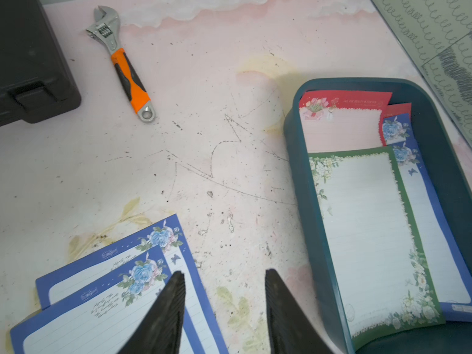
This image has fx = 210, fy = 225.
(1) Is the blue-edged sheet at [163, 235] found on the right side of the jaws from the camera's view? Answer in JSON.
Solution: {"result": false}
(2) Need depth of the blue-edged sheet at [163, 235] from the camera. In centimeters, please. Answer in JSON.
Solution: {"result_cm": 26.9}
